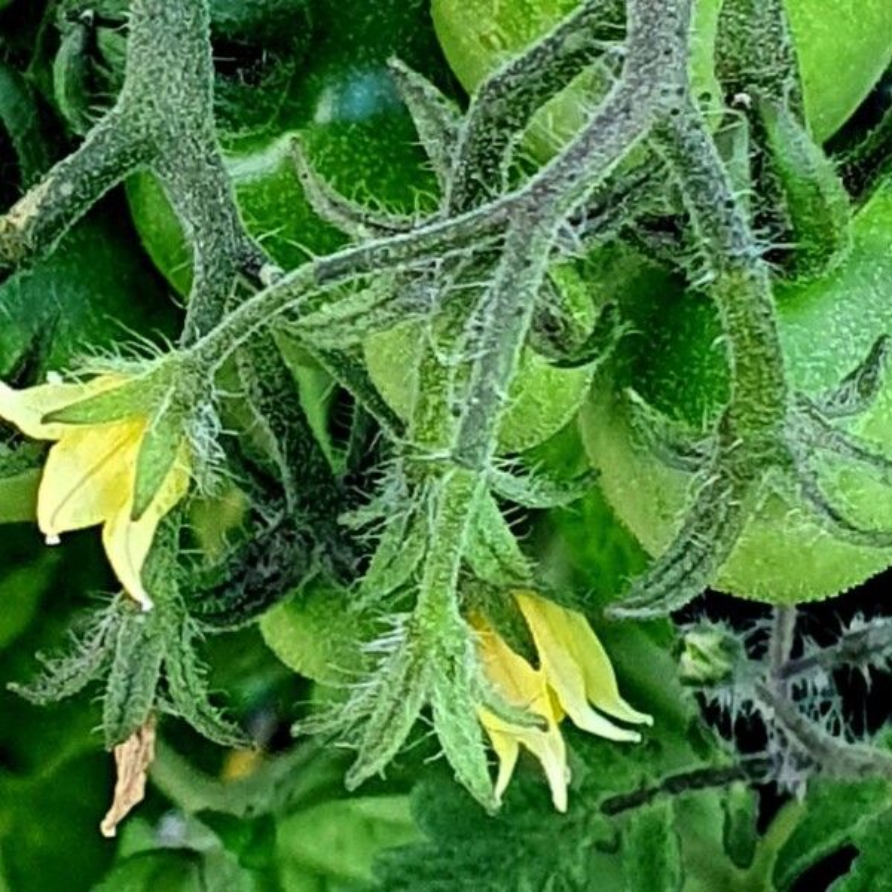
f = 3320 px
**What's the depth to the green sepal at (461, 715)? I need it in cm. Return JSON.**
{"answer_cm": 25.3}

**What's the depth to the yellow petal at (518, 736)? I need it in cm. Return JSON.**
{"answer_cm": 27.3}

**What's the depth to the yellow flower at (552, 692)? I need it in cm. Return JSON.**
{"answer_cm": 28.1}

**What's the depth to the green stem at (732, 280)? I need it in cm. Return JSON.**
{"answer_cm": 24.7}

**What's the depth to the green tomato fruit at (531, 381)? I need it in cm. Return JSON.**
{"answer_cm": 26.1}

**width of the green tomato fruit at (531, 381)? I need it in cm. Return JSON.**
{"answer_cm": 1.7}

